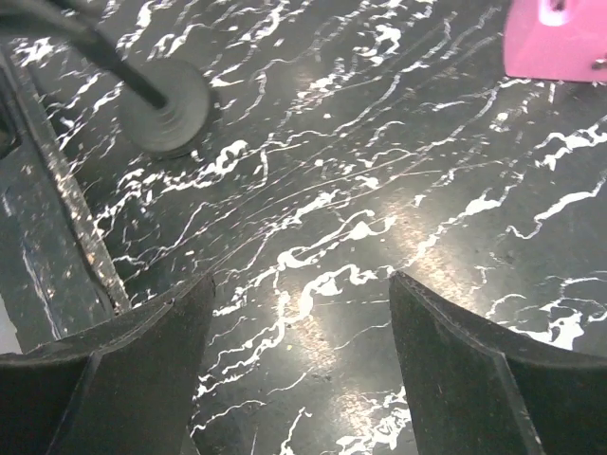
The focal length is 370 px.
Of the pair the spot at pixel (416, 421) and the spot at pixel (340, 422), the one farther out is the spot at pixel (340, 422).
Of the spot at pixel (147, 63) and the spot at pixel (530, 119), the camera is closer to the spot at pixel (530, 119).
Straight-line distance, the spot at pixel (340, 422) to the spot at pixel (416, 421): 257 mm.
Measured from the camera, the spot at pixel (77, 221) is 441 mm away.
Taking depth into account, the spot at pixel (270, 35) and the spot at pixel (147, 63) are 138 mm apart.
